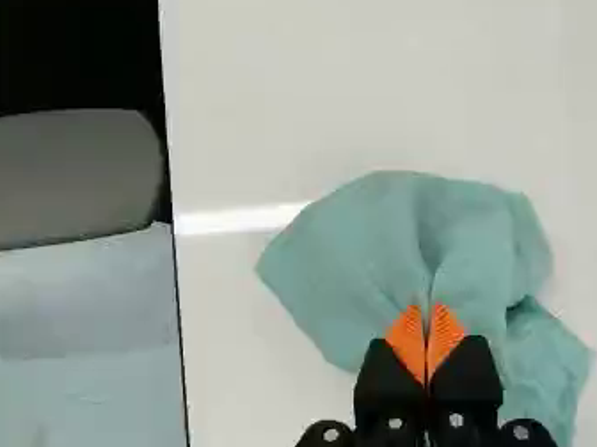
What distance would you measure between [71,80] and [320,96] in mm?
433

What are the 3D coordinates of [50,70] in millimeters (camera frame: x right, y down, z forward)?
(-296, -189, 650)

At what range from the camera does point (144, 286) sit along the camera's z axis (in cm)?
122.9

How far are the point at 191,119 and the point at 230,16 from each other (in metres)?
0.085

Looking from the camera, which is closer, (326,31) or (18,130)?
(326,31)

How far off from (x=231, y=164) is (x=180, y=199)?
4.5 centimetres

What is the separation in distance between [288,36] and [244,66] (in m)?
0.040

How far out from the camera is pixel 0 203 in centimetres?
37.4

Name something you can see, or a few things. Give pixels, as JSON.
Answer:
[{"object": "towel", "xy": [416, 235]}]

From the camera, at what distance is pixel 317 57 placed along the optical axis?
337 mm

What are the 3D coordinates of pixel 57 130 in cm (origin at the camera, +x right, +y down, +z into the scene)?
(-16.8, -6.6, 37.8)

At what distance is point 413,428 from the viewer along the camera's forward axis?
4.65 inches

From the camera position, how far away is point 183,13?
372mm

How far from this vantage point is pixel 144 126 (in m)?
0.366

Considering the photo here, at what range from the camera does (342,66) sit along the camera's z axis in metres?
0.331

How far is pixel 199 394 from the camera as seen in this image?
319 mm

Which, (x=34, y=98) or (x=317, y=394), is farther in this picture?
(x=34, y=98)

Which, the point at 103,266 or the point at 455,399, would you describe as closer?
the point at 455,399
